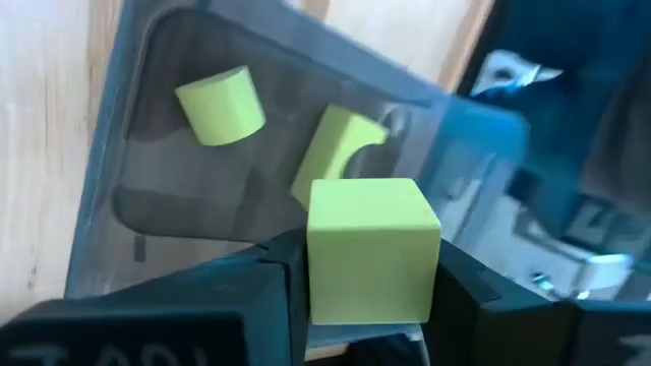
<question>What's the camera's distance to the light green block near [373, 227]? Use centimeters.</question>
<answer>7.5</answer>
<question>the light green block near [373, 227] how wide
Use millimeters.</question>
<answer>30</answer>
